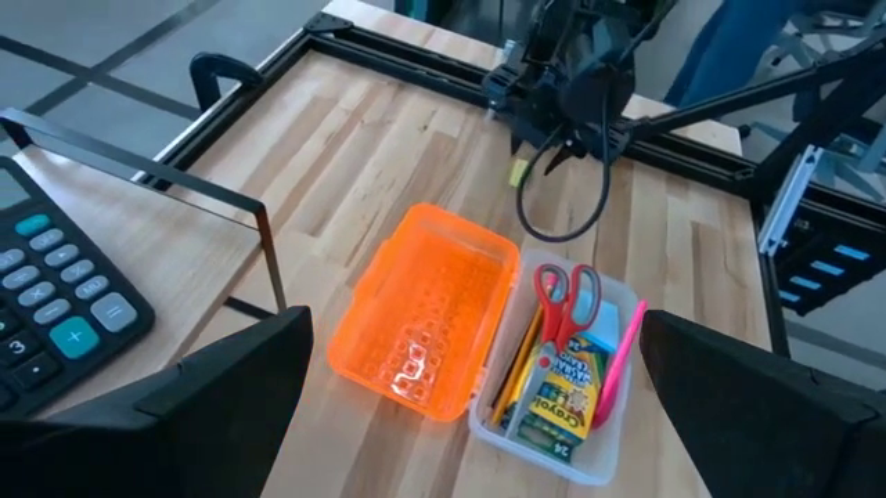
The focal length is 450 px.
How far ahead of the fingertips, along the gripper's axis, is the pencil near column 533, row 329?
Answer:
0.312 metres
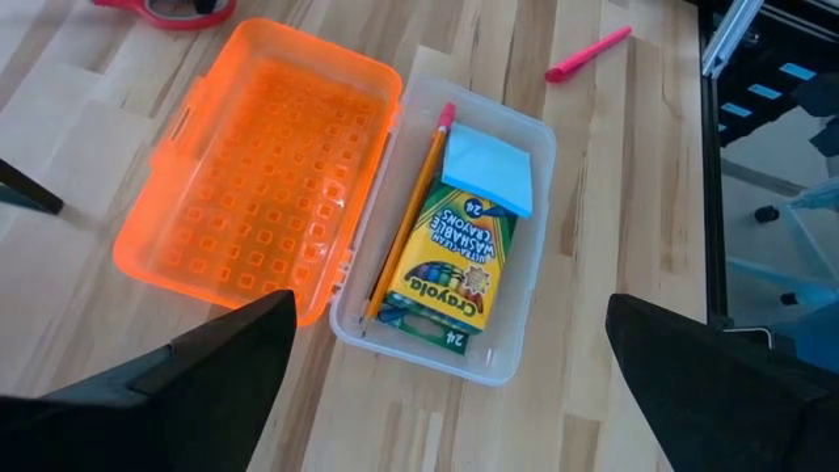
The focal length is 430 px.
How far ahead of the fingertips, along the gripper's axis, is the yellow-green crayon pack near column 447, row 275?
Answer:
0.177 metres
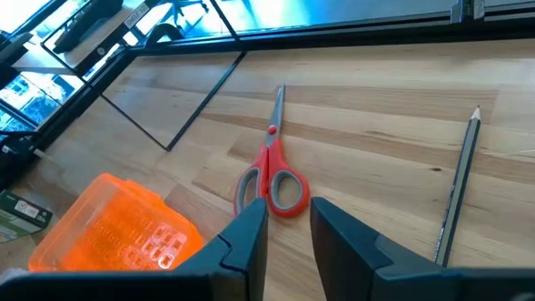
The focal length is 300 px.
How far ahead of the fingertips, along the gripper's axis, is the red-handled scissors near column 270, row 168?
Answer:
0.170 metres
